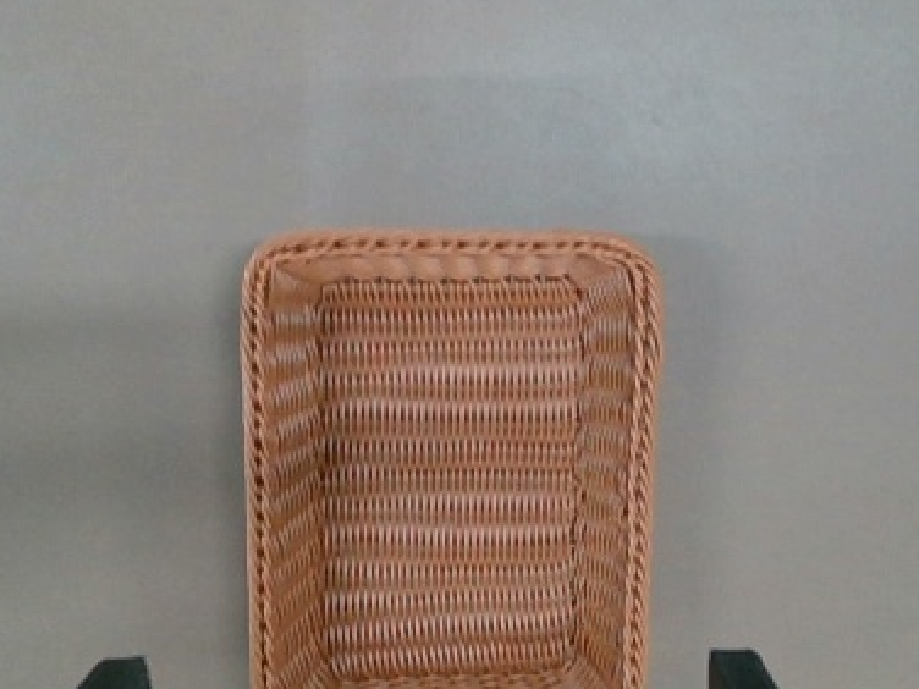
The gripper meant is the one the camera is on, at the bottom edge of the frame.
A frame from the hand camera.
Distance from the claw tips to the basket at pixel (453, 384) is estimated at 18 inches.
